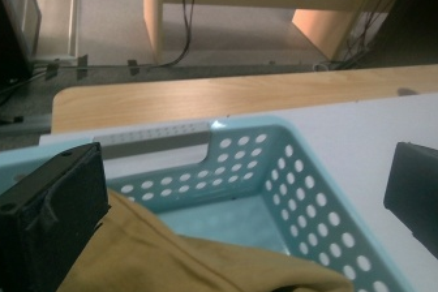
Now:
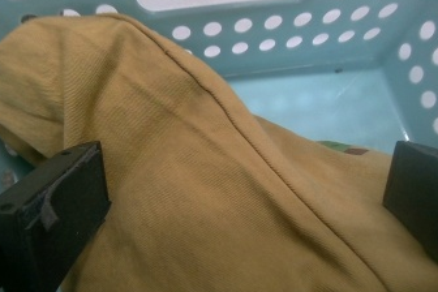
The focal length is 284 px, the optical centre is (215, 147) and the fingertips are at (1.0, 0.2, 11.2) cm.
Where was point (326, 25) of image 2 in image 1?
[218, 175]
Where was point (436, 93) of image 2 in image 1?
[287, 210]
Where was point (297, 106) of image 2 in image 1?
[209, 224]
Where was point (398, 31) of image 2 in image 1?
[262, 174]
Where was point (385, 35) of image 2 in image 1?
[256, 176]
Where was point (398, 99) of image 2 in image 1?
[272, 215]
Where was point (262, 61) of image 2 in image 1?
[183, 198]
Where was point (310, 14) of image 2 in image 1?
[207, 171]
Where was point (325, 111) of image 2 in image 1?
[228, 226]
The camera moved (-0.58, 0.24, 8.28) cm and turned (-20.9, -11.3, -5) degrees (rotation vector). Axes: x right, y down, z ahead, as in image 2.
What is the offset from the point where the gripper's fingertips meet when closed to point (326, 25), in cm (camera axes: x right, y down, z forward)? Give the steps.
Same point in image 1: (218, 175)
Lens distortion: small
Without the rotation = (218, 175) rotated by (20.9, 11.3, 5) degrees = (279, 71)
Shift in x = 279 - 326 = -47 px
Pixels from centre = 279 - 215 = 64 px
Depth = (focal length · move right - pixels from centre · move ahead) / shift = (284 · (-0.58) - 64 · 8.28) / (-47) = (-164.72 - 529.92) / (-47) = -694.64 / (-47) = 14.8 cm
Right of the camera = (x - centre x) · depth / focal length = (326 - 215) · 14.8 / 284 = 5.8 cm
Down from the camera = (y - centre y) · depth / focal length = (25 - 147) · 14.8 / 284 = -6.4 cm
From the fingertips = (right, down, depth) - fingertips = (5.8, -6.4, 14.8) - (1.0, 0.2, 11.2) = (4.8, -6.6, 3.6) cm
Between the fingers? no
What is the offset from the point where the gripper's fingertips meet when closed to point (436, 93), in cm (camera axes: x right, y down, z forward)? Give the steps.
Same point in image 1: (287, 210)
Lens distortion: small
Without the rotation = (287, 210) rotated by (20.9, 11.3, 5) degrees = (348, 115)
Shift in x = 348 - 436 = -88 px
Pixels from centre = 348 - 215 = 133 px
Depth = (focal length · move right - pixels from centre · move ahead) / shift = (284 · (-0.58) - 133 · 8.28) / (-88) = (-164.72 - 1101.24) / (-88) = -1265.96 / (-88) = 14.4 cm
Right of the camera ≈ 11.4 cm
Down from the camera ≈ -2.8 cm
From the fingertips = (right, down, depth) - fingertips = (11.4, -2.8, 14.4) - (1.0, 0.2, 11.2) = (10.4, -3.0, 3.2) cm
Between the fingers? no
